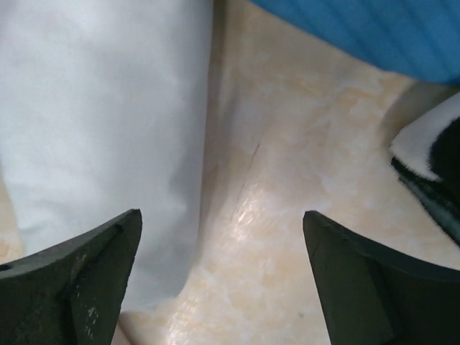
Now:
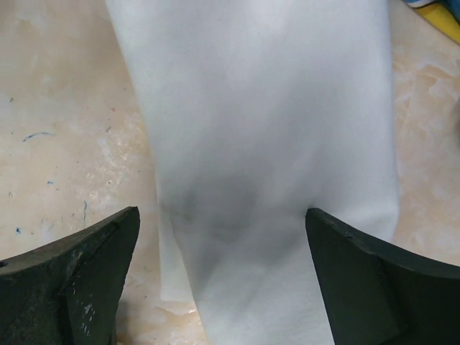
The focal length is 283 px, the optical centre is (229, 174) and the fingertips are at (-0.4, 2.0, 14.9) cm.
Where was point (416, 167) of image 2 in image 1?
[343, 183]
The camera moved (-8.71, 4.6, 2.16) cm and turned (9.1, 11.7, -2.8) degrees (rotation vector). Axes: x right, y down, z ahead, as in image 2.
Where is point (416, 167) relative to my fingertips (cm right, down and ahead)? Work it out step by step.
In image 1: (343, 183)
Lens distortion: small
With the camera's turn undone = (343, 183) rotated by (-9.1, -11.7, 2.8) degrees = (280, 231)
Disparity in x = 280 - 416 = -136 px
Pixels from centre = 280 - 229 = 51 px
Depth = (focal length * move right - pixels from centre * move ahead) / disparity = (283 * (-8.71) - 51 * 2.16) / (-136) = (-2464.93 - 110.16) / (-136) = -2575.09 / (-136) = 18.9 cm
Right of the camera ~ 12.7 cm
Down from the camera ~ -0.5 cm
Offset = (right, down, depth) - fingertips = (12.7, -0.5, 18.9) - (-0.4, 2.0, 14.9) = (13.1, -2.5, 4.0) cm
If I closed now, would that point be between the fingertips? no
